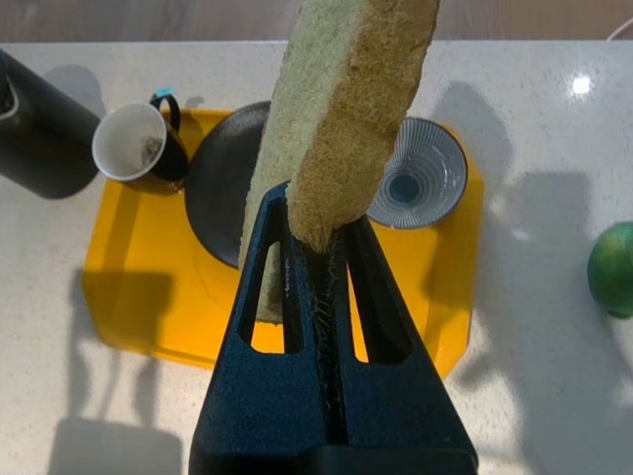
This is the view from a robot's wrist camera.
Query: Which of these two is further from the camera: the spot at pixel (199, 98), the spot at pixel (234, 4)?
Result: The spot at pixel (234, 4) is the more distant one.
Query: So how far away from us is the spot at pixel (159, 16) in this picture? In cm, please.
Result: About 167cm from the camera.
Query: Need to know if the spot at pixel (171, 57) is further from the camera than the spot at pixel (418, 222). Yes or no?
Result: yes
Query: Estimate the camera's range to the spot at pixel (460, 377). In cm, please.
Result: Roughly 53cm from the viewpoint.
